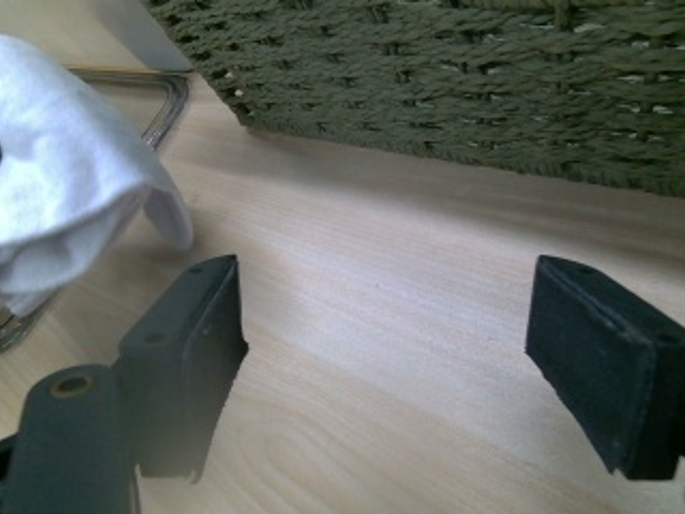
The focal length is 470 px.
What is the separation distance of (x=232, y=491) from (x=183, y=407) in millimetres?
108

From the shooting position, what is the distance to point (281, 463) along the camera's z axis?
15.6 centimetres

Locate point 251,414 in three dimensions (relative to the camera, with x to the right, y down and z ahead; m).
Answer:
(-0.033, 0.057, 0.170)

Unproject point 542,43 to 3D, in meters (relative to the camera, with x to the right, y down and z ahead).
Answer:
(0.052, -0.055, 0.119)

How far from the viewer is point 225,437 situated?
17.0 cm

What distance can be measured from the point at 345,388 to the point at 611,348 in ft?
0.331

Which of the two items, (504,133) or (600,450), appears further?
(504,133)

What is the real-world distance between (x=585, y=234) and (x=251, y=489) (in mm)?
138

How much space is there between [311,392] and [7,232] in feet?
0.378

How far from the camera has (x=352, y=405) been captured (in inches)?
6.10

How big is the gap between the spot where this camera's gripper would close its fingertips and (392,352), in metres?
0.053

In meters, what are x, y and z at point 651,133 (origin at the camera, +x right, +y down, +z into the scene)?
(0.084, -0.033, 0.125)

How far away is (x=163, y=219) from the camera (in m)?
0.200

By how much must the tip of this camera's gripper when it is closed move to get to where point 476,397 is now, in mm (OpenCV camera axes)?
(31, 36, 27)

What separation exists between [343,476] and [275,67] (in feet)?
0.510

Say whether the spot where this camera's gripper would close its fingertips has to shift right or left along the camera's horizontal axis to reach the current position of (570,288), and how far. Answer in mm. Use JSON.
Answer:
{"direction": "right", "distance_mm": 32}

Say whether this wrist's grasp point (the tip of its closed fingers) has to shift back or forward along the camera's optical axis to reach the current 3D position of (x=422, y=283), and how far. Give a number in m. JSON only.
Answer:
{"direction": "forward", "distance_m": 0.052}

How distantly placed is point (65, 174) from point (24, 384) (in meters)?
0.135

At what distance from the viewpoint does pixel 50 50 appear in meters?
0.384

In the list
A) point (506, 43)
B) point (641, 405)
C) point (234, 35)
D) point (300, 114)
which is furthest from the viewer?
point (300, 114)

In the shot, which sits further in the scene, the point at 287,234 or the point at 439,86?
the point at 287,234

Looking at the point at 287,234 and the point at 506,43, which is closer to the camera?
the point at 506,43

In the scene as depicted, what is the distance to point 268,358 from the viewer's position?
0.178 metres

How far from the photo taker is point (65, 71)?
0.588 ft

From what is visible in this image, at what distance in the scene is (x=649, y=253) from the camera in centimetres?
13.7

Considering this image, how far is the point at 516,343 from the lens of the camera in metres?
0.142

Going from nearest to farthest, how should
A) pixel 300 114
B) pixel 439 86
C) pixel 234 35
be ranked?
pixel 439 86, pixel 234 35, pixel 300 114
